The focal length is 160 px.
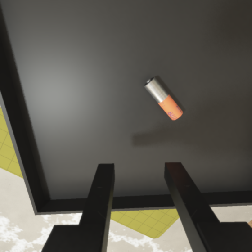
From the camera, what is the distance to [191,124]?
0.186 meters

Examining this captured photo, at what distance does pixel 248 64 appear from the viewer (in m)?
0.165

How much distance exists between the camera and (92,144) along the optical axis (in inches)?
7.58

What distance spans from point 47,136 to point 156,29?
0.555ft

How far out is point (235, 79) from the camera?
17.0cm

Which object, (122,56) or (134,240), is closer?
(122,56)

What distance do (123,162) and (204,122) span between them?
11.1cm

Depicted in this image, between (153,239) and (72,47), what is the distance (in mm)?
299

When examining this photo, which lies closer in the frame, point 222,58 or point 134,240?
point 222,58

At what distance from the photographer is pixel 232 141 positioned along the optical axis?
0.195 m

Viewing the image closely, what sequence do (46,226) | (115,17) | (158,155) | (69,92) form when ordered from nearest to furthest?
1. (115,17)
2. (69,92)
3. (158,155)
4. (46,226)

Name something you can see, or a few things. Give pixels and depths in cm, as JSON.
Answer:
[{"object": "tray", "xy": [107, 106], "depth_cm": 17.7}, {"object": "battery", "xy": [163, 98], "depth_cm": 16.1}]

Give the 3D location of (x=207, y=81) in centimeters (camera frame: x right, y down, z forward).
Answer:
(8.9, -4.9, 17.0)

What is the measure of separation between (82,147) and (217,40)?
0.189 m

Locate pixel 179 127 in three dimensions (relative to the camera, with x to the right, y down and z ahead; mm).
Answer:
(65, 1, 187)

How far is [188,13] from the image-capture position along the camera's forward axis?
14.9cm

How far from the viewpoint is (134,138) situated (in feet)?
0.626

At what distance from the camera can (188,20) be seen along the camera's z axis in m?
0.150
